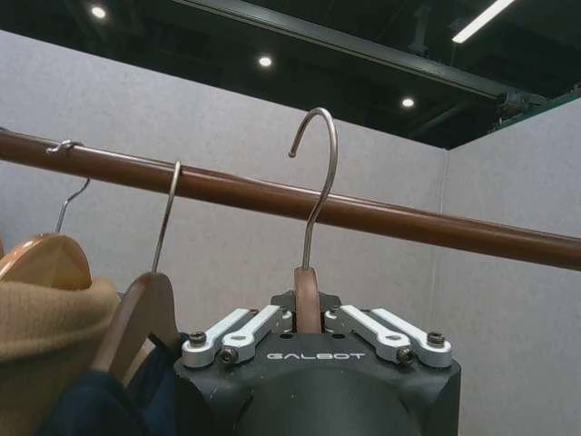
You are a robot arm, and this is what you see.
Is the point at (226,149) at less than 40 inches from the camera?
No.

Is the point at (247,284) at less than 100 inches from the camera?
Yes.

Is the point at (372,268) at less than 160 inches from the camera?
Yes.

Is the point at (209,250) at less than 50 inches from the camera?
No.

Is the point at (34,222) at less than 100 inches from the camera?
Yes.

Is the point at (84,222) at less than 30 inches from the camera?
No.

